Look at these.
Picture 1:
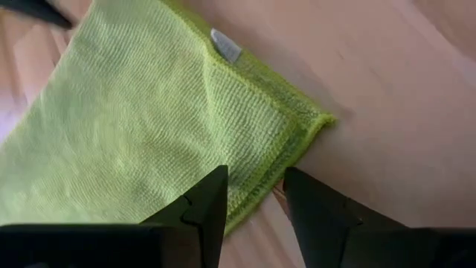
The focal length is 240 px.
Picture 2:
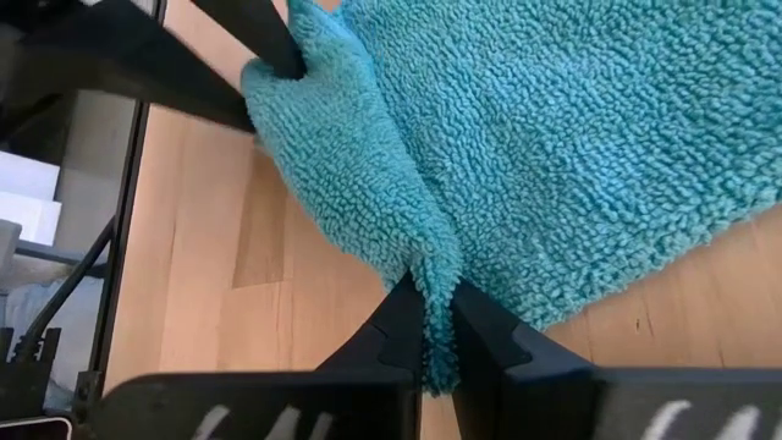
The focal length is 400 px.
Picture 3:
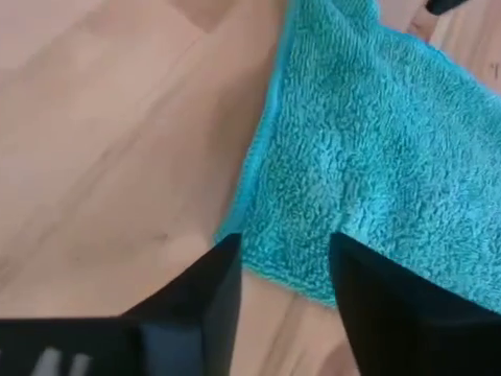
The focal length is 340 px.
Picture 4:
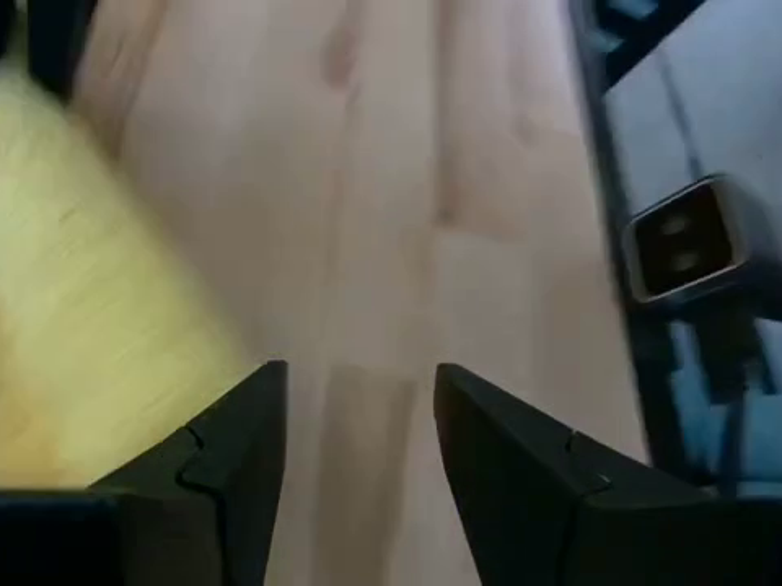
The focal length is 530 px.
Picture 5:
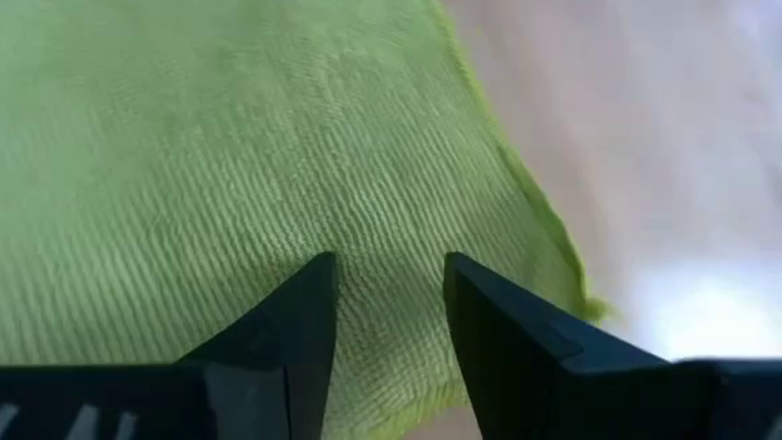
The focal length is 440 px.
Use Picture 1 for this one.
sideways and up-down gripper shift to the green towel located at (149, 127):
6.0 cm to the left, then 1.5 cm up
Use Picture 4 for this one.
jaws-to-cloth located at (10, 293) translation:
9.1 cm to the left, then 1.0 cm up, then 3.0 cm forward
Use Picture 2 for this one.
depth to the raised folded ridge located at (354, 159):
12.1 cm
